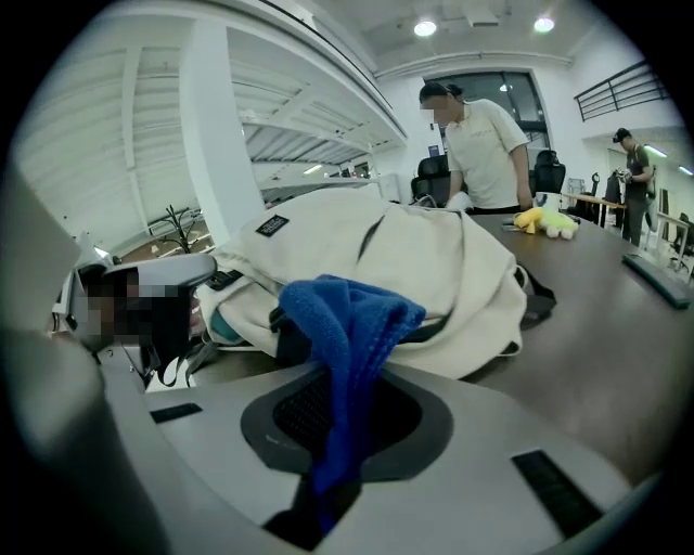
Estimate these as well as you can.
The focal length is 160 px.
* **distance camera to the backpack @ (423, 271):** 16 cm.
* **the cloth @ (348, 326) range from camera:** 9 cm.
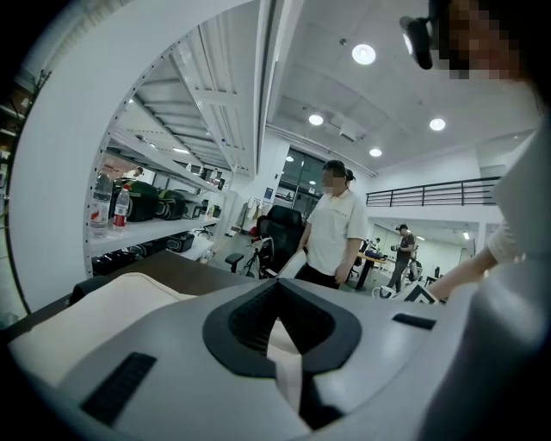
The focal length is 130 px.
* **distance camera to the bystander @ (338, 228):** 85 cm.
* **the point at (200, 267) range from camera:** 42 cm.
